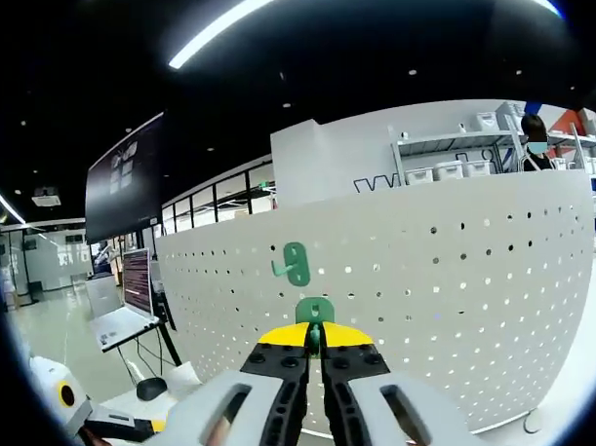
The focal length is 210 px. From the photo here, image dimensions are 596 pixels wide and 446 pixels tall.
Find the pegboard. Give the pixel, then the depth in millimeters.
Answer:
(456,299), 131 millimeters

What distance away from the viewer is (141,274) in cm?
56.9

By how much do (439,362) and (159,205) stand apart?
0.650 metres

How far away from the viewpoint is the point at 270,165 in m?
3.452

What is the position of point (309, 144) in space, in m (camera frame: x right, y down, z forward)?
(0.148, -1.063, 2.648)

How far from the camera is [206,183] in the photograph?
4181 mm

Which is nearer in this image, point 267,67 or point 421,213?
point 421,213

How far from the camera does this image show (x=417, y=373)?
5.68 inches

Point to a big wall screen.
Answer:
[125,192]

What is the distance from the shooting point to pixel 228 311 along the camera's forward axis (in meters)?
0.258

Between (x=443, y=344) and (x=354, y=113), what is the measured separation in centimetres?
290.5

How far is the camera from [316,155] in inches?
102.55

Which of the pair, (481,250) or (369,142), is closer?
(481,250)

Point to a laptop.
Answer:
[121,323]

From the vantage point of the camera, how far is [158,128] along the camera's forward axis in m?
0.485

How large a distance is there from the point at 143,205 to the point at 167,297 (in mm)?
295

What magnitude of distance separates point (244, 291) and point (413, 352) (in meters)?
0.203

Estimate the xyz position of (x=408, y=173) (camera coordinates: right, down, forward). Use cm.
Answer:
(107.1, -49.0, 177.4)

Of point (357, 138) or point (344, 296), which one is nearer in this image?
point (344, 296)

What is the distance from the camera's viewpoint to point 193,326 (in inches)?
12.39
